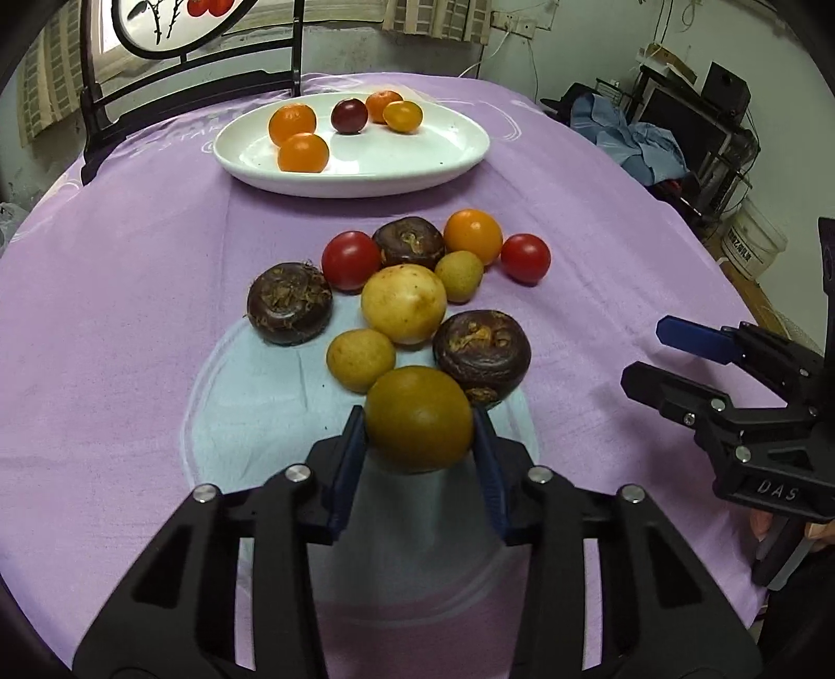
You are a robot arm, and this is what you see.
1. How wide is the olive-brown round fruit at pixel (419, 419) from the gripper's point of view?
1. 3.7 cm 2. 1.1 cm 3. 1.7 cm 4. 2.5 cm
1
